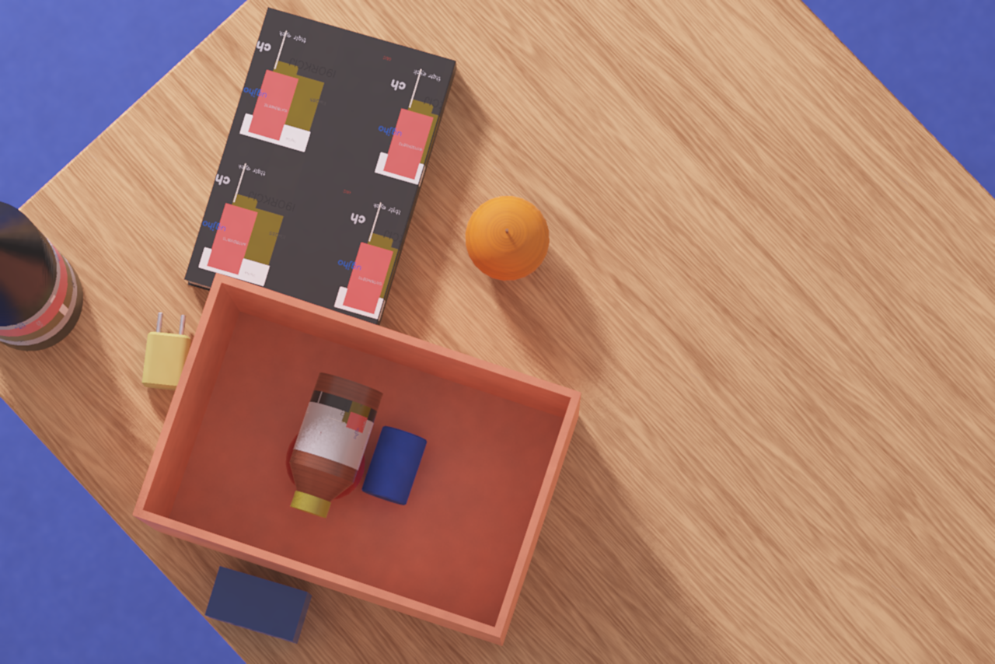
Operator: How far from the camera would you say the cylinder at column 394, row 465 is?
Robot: 2.75 meters.
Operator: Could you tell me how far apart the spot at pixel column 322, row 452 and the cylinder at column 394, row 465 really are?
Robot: 0.10 meters.
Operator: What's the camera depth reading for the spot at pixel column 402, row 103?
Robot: 2.81 meters.
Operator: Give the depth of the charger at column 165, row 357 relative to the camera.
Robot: 2.79 meters.
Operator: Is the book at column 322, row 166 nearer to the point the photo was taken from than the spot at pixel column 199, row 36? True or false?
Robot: True.
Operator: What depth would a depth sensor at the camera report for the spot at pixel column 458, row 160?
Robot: 2.83 meters.
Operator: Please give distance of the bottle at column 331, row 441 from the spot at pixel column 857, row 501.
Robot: 0.44 meters.
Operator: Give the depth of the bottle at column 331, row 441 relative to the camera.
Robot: 2.68 meters.
